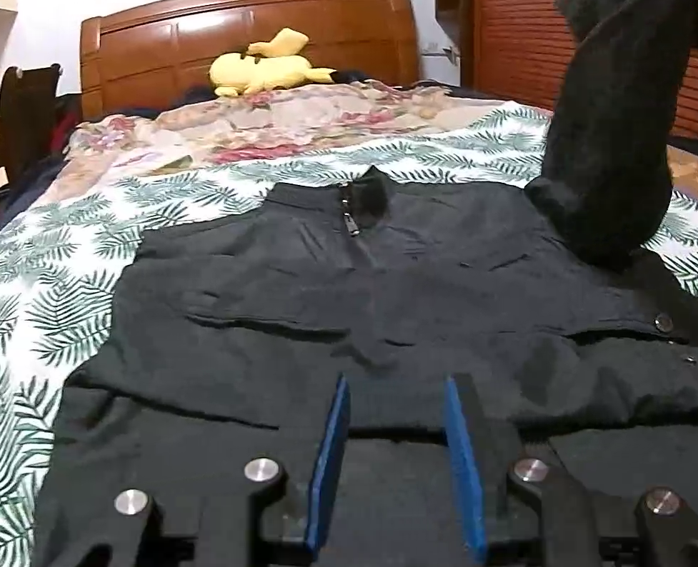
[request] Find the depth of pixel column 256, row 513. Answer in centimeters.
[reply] roughly 7.1 cm
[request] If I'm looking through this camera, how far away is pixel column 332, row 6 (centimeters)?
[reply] roughly 162.7 cm
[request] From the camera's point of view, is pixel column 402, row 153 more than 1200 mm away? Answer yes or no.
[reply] no
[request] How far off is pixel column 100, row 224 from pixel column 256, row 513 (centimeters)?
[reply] roughly 67.7 cm
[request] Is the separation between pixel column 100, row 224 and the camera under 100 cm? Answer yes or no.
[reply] yes
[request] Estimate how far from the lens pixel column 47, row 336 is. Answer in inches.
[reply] roughly 13.7 in
